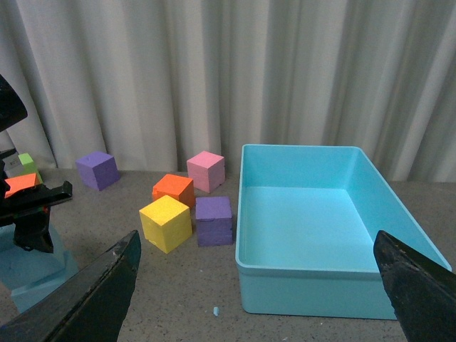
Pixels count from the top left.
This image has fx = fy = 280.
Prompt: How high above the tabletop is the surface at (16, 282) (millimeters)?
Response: It's 68 mm up.

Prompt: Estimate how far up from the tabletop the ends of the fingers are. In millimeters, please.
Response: The drop is 270 mm.

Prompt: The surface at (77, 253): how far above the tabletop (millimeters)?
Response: Its height is 0 mm.

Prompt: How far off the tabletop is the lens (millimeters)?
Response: The camera is at 338 mm.

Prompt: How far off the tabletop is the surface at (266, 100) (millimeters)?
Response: It's 179 mm up.

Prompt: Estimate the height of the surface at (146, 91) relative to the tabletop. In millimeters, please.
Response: Its height is 200 mm.

